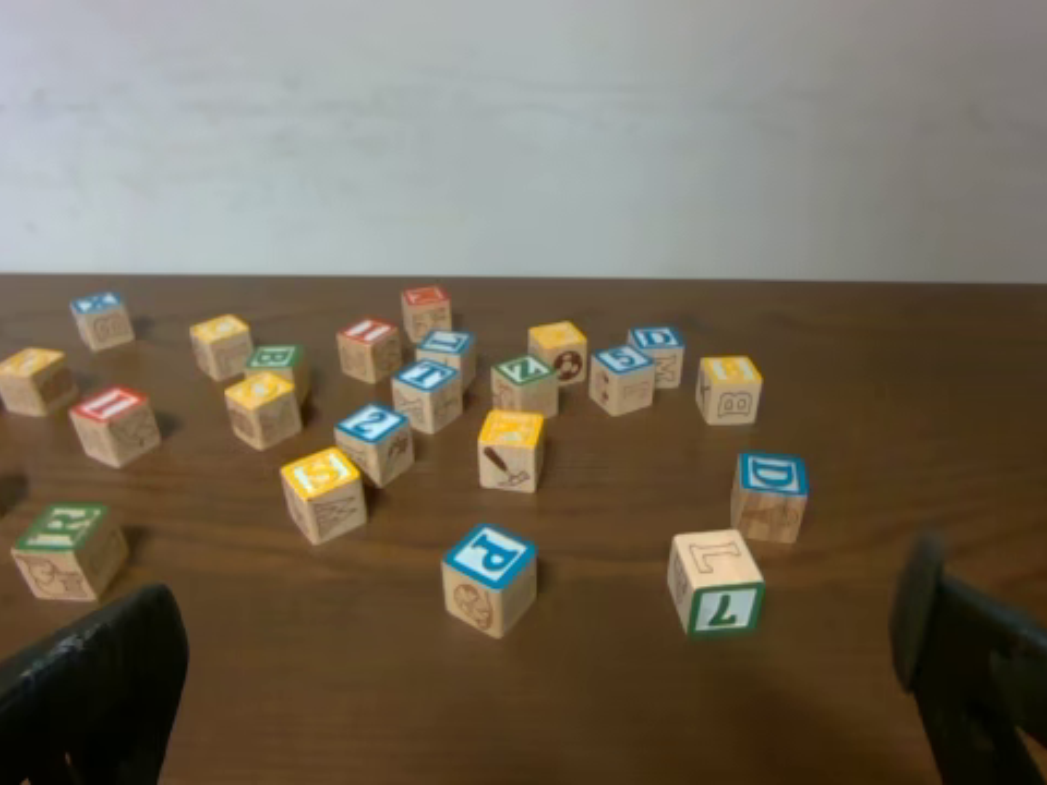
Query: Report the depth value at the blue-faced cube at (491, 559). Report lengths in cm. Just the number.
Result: 29.0
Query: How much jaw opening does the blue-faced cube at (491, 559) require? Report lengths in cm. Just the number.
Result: 4.2
